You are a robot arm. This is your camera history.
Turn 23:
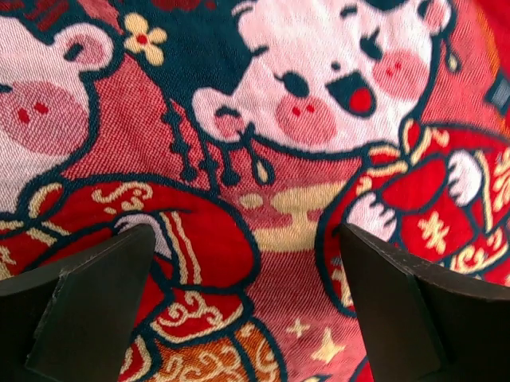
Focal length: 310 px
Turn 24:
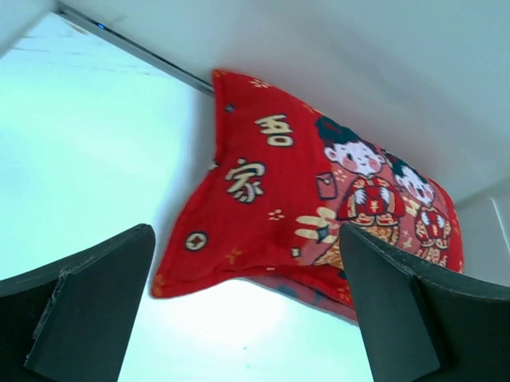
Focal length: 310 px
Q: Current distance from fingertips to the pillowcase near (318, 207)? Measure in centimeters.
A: about 37.0 cm
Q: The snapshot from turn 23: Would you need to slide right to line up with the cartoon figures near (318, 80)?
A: yes
